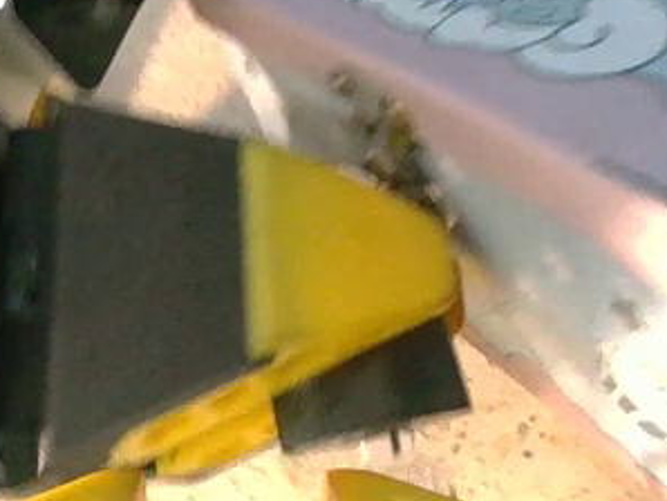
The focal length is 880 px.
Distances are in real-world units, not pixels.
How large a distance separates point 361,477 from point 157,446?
0.059 metres

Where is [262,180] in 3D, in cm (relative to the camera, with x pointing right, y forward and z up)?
(-1.1, 13.1, 1.1)

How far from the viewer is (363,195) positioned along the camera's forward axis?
0.141 meters

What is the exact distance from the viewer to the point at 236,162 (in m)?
0.133

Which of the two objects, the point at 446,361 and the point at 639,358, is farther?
the point at 446,361

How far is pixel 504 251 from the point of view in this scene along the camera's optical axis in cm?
14.6

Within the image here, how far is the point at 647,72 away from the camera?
11.0cm

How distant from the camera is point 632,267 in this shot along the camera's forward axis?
0.106 metres

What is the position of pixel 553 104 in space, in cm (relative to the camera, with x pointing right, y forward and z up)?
(2.7, 11.2, 1.8)

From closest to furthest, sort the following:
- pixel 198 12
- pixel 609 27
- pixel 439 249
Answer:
pixel 609 27, pixel 439 249, pixel 198 12

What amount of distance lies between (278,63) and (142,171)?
54 mm

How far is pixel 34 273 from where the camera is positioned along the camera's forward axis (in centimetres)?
13.8

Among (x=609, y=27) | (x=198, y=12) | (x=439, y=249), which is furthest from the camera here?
(x=198, y=12)

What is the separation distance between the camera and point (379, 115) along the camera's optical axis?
0.150 meters

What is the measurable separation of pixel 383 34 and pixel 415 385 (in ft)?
0.186

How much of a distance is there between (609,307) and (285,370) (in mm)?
47

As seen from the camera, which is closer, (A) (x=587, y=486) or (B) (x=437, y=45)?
(B) (x=437, y=45)

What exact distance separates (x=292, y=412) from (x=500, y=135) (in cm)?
6.1

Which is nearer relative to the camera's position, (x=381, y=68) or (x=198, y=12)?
(x=381, y=68)

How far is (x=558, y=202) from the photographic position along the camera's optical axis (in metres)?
0.112

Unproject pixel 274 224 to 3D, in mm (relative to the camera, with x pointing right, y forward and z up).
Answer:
(-9, 129, 4)

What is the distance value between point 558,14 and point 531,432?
4.88 inches

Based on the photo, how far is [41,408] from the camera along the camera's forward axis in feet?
0.419
